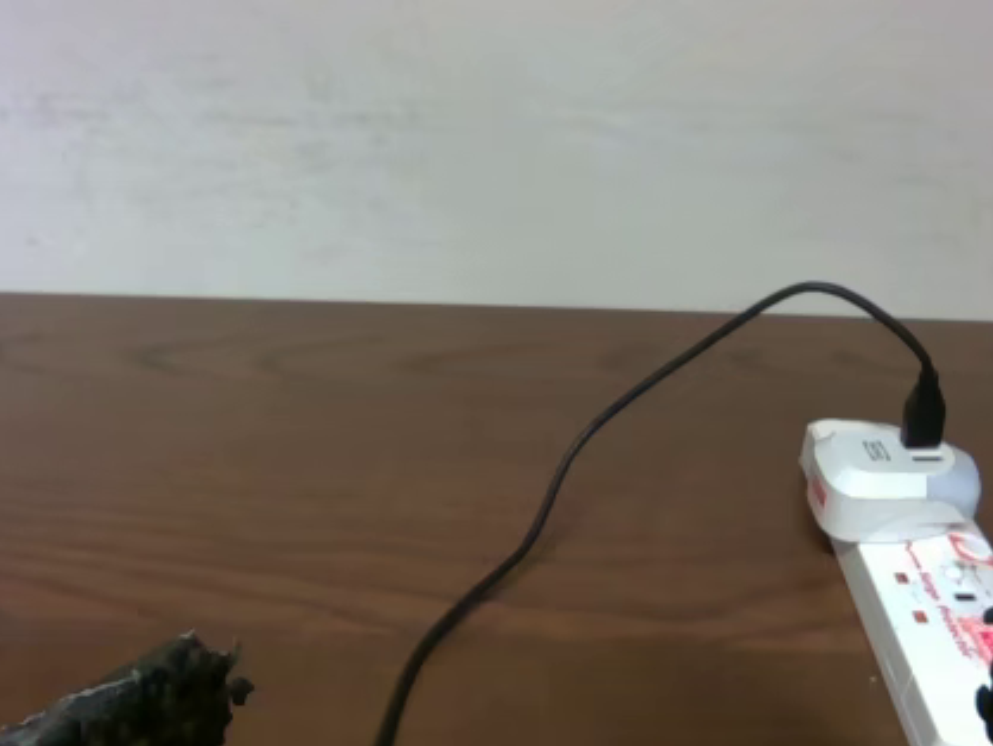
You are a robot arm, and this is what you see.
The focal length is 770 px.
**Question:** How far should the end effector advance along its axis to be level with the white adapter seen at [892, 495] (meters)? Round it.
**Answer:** 0.22 m

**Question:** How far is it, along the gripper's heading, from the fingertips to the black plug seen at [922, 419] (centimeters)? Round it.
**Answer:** 24 cm

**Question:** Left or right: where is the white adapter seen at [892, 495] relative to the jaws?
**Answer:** Right

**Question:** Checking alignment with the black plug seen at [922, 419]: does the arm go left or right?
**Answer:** Right

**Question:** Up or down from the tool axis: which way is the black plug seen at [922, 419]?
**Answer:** Down

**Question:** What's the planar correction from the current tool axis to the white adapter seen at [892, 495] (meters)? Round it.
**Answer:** Right 0.13 m, then down 0.09 m

